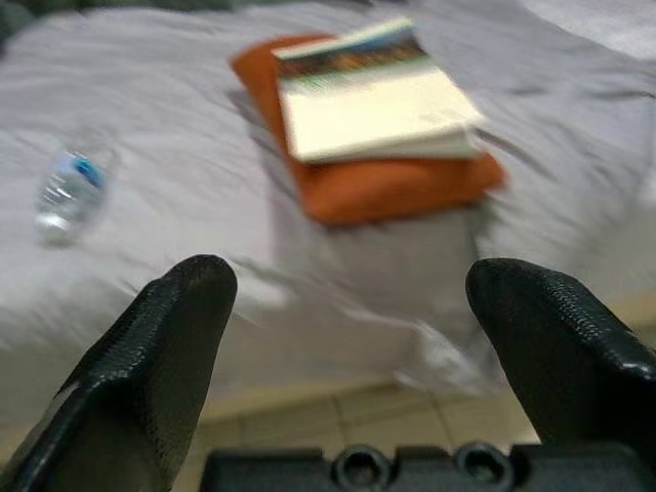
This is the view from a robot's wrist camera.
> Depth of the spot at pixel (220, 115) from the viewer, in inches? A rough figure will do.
27 in
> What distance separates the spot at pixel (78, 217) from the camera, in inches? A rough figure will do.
19 in
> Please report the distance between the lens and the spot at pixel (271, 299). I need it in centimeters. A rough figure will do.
47 cm
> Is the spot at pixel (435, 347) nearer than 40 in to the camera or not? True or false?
true
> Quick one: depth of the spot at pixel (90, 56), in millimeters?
906 mm
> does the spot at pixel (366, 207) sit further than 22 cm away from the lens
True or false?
true
